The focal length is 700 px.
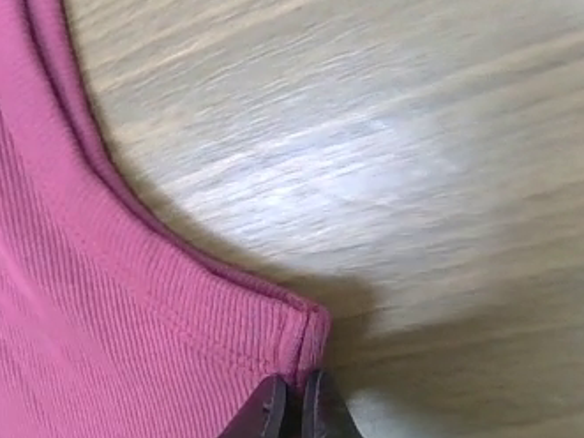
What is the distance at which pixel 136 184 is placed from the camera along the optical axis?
169mm

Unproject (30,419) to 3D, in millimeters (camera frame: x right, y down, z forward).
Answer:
(-70, 54, 185)

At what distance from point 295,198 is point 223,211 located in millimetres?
18

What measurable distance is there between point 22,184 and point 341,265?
8.3 centimetres

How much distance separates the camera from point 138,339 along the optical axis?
6.68 inches

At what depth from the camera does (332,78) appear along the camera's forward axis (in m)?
0.147

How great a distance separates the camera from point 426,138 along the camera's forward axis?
0.462 feet

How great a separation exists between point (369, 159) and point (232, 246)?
38 mm

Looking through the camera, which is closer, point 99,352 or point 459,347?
point 459,347

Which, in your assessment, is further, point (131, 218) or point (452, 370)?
point (131, 218)

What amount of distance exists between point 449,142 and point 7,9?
10.8 cm

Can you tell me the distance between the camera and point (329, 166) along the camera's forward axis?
0.150m

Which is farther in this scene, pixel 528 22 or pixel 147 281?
pixel 147 281

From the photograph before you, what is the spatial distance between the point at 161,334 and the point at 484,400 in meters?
0.077

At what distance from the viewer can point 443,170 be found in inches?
5.53

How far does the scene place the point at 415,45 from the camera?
0.139m

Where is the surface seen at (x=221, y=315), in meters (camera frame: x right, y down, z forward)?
(-0.016, 0.022, 0.159)

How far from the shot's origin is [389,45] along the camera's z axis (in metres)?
0.141

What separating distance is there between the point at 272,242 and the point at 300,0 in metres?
0.051

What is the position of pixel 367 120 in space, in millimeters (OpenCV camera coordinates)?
(16, -20, 145)

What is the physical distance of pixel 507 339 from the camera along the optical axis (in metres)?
0.140
